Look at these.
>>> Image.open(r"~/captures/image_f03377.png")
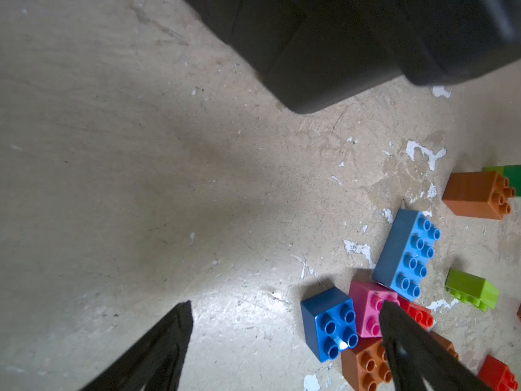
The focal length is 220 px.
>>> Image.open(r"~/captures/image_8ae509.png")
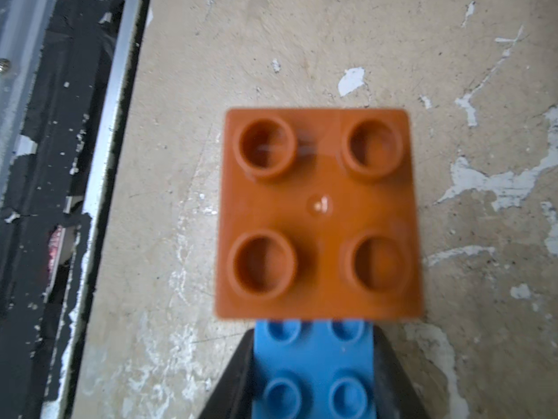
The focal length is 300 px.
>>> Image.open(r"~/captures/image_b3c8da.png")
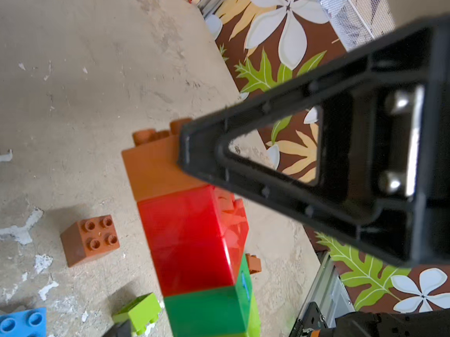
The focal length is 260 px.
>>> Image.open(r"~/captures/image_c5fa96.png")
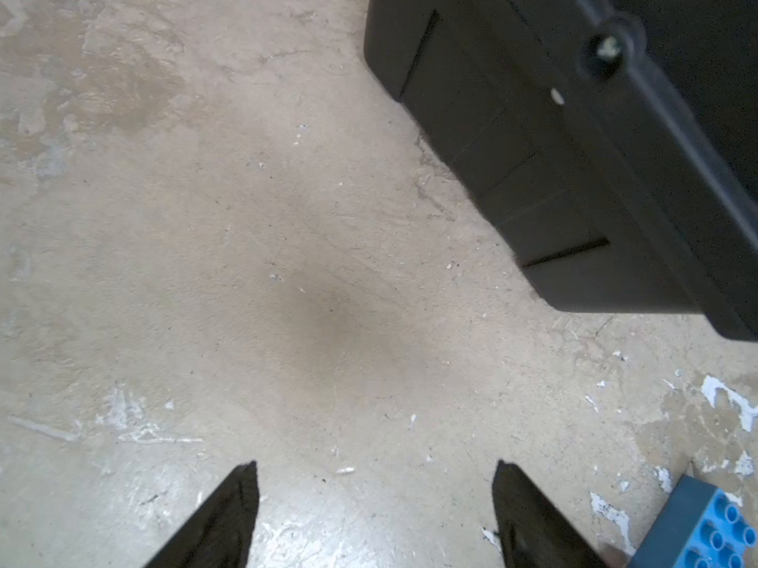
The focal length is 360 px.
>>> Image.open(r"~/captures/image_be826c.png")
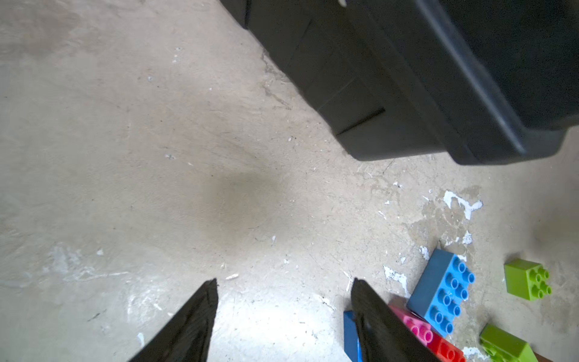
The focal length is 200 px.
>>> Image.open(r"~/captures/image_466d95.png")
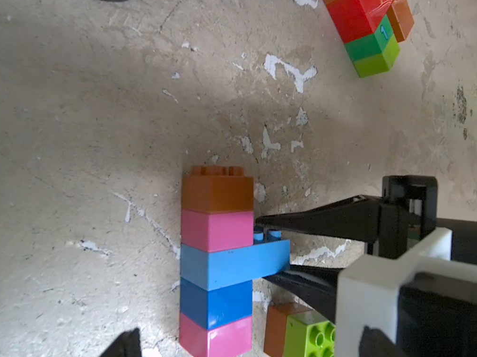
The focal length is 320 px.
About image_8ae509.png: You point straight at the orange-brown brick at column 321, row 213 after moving 0.002 m right and 0.052 m up.
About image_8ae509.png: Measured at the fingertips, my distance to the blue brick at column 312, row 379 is 0.020 m.
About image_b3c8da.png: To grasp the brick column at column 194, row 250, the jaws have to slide left.
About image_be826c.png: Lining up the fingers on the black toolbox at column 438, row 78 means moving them 0.057 m right and 0.085 m up.
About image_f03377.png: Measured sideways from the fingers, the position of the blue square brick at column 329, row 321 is 0.026 m right.
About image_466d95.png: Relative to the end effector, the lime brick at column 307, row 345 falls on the right.
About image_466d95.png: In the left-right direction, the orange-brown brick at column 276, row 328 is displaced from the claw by 0.016 m right.
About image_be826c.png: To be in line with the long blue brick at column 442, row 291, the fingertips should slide 0.139 m right.
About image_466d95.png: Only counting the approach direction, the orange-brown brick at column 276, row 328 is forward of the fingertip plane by 0.095 m.
